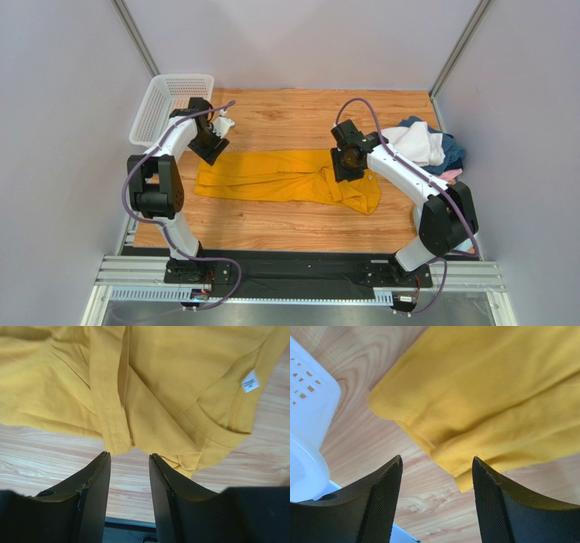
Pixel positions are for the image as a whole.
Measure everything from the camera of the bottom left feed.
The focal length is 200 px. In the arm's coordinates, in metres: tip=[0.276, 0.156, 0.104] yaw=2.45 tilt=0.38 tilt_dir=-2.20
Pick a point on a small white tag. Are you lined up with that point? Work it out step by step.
Small white tag: pixel (250, 381)
Spot straight below the gripper: (130, 421)
Error right in the image ≈ 0.121 m
Error up in the image ≈ 0.038 m
Image right, in the arm's axes = (cos(yaw), sin(yaw)) = (cos(2.45), sin(2.45)) = (-0.770, 0.638)
Image up, in the arm's axes = (-sin(yaw), cos(yaw)) = (-0.638, -0.770)
Move = error right * image right + error up * image up = 0.121 * (-0.770, 0.638) + 0.038 * (-0.638, -0.770) = (-0.117, 0.048) m
Target = tip + move = (0.276, 0.156) + (-0.117, 0.048) = (0.159, 0.204) m
Length of the move = sqrt((-0.117)^2 + 0.048^2) = 0.126 m
Lined up (within 0.02 m)? 0.126 >= 0.02, so no
